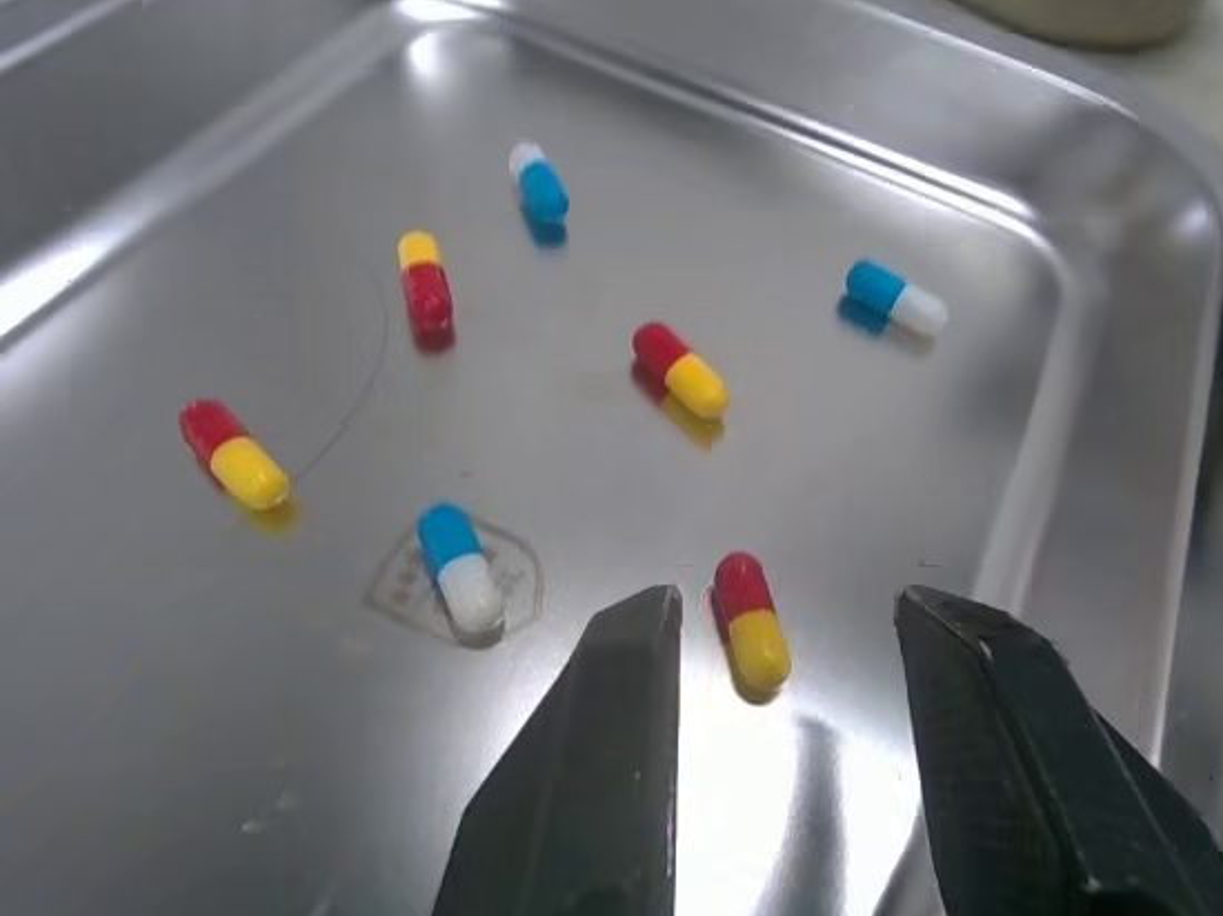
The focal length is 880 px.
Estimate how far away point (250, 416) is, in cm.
13.5
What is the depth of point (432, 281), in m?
0.146
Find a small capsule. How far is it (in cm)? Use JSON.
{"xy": [663, 354], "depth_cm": 14.5}
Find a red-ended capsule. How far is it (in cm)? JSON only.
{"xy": [743, 596], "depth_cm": 12.3}
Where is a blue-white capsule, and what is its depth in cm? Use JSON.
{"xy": [461, 574], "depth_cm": 11.9}
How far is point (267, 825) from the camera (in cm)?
10.5
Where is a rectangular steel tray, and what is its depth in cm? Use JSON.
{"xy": [359, 121], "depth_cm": 17.5}
